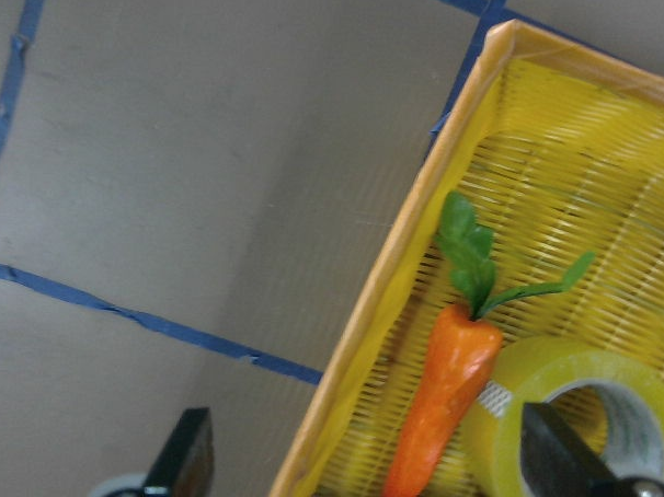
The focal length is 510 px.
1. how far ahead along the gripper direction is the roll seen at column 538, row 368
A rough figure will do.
About 4 in.
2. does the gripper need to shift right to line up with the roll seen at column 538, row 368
Yes.
